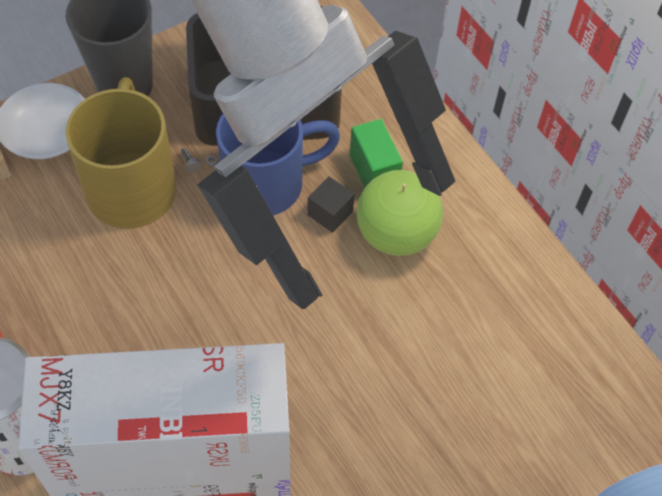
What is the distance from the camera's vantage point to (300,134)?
90.6 centimetres

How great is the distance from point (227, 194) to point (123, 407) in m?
0.165

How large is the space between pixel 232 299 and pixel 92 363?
0.256 metres

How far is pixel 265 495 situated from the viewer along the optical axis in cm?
75.8

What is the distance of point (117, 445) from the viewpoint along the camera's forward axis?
25.53 inches

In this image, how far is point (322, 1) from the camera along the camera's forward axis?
1.091 metres

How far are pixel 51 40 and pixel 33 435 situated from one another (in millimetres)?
1495

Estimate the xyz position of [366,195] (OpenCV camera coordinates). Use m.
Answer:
(0.031, -0.045, 0.904)

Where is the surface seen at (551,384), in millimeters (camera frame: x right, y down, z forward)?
(184, 114, 882)

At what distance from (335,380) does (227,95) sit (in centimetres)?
37.5

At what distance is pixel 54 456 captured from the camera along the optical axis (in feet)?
2.154

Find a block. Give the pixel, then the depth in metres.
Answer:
(373, 150), 0.940 metres

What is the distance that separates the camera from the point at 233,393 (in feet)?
2.170

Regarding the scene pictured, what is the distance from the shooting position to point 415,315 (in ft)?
2.990

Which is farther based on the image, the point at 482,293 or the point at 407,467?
the point at 482,293

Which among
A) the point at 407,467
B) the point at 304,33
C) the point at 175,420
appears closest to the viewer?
the point at 304,33

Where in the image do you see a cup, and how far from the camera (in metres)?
(112, 28), 0.999 metres

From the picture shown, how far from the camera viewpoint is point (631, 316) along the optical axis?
50.58 inches

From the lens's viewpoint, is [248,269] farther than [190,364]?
Yes
